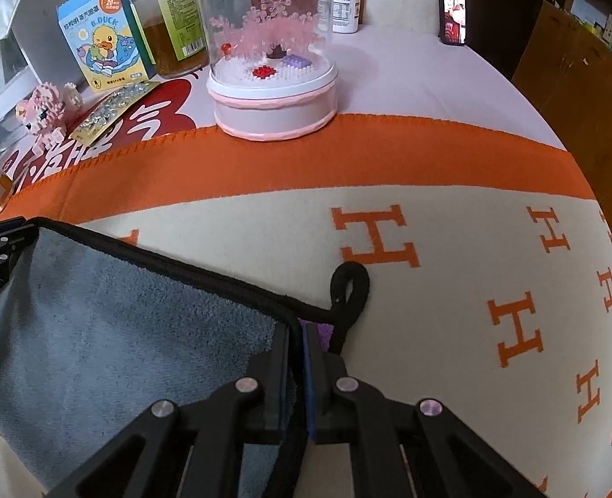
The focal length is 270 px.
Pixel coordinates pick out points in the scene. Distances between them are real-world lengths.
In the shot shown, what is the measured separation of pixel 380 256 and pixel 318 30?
0.517 ft

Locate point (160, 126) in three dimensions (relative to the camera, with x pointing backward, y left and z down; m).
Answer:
(-0.212, 0.135, -0.118)

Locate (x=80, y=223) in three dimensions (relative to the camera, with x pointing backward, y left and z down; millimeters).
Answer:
(-165, 183, -23)

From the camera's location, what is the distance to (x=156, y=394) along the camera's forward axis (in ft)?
0.359

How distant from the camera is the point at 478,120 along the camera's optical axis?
0.224 metres

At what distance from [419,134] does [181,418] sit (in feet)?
0.799

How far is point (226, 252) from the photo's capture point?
0.507ft

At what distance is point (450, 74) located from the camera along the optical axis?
0.271m

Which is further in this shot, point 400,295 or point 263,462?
point 400,295

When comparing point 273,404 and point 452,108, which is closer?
point 273,404

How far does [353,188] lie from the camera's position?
0.175m

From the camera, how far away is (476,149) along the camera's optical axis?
7.95 inches

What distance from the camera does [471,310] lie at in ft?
0.459

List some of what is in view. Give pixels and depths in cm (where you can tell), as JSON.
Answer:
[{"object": "white bottle", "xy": [341, 3]}, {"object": "domed pink brick tree", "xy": [274, 70], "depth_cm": 16.1}, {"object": "towel", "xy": [117, 332], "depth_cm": 12.2}, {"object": "phone", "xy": [453, 6]}]

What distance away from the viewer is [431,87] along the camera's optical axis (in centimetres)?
24.6

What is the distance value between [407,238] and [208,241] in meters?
0.122

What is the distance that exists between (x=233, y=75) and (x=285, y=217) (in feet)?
0.369

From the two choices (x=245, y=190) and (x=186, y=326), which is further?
(x=245, y=190)
